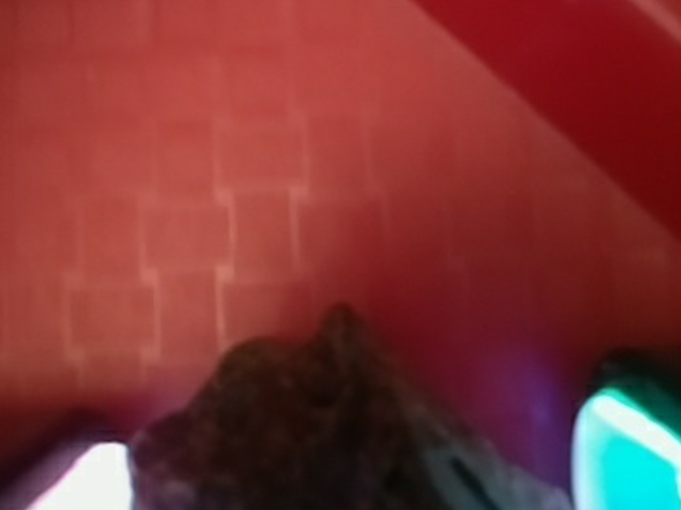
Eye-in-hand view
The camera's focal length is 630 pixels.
Depth to point x=167, y=203, please. (Unit: millimeters) Just the number. -> 72
Does the gap between the lens and point x=230, y=296 exceed 160 mm? -> No.
Distance between point x=78, y=162 and point x=167, y=203 please
(Unit: millimeters) Just the number. -> 11
What's the camera depth reading for point x=103, y=65 (millimeters)? Just the number. -> 72
Give me the depth of point x=78, y=162. (Unit: millimeters) Just the number. -> 72
